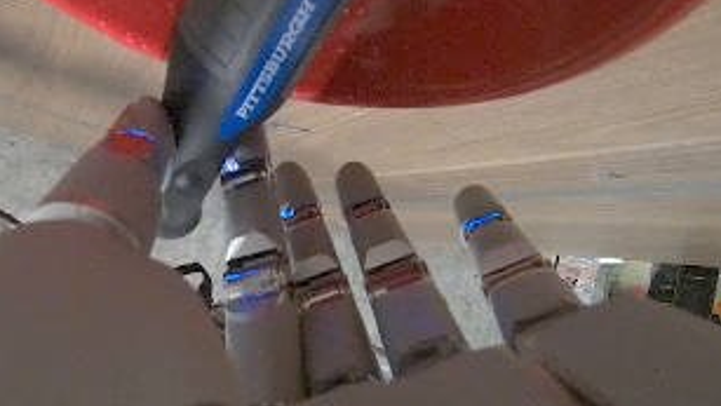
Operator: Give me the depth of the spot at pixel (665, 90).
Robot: Roughly 27.8 centimeters from the viewpoint.
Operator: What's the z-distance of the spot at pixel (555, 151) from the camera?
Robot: I'd say 37.8 centimeters.
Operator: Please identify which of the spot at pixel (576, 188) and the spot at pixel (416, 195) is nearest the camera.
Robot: The spot at pixel (576, 188) is the nearer one.
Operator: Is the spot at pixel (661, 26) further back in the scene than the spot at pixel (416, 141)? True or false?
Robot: false
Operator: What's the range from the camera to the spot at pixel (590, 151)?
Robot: It's 36.7 centimeters away.
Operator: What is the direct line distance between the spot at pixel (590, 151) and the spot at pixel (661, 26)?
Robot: I'd say 25.6 centimeters.
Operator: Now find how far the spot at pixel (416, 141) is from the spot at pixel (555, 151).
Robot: It's about 8.6 centimeters.
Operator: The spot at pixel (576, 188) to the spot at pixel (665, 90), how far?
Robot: Somewhere around 18.0 centimeters.
